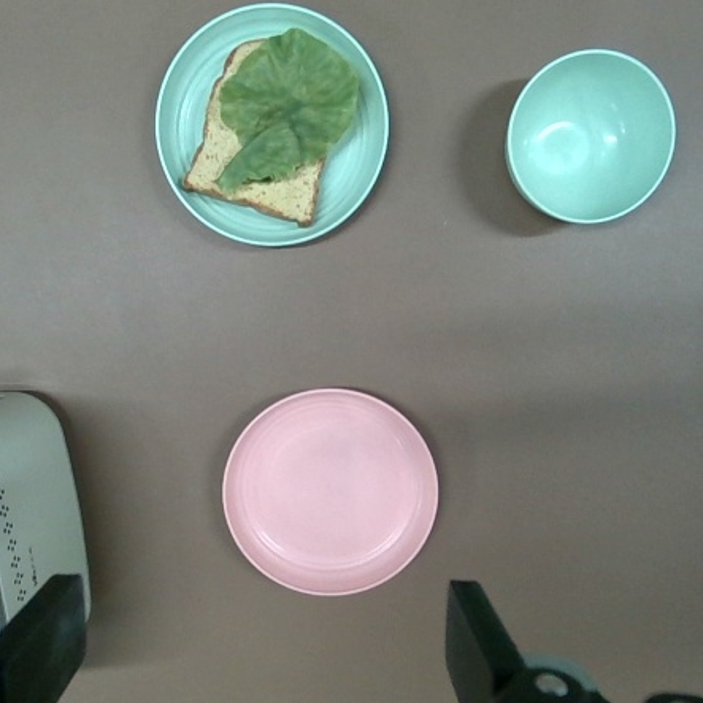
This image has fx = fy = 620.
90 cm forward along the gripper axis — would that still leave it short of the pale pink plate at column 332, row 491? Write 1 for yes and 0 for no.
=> 0
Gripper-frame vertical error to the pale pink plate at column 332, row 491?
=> down: 7.9 cm
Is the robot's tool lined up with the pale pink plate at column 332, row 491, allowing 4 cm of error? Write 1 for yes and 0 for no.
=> 0
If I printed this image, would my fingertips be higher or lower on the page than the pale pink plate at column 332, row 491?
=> lower
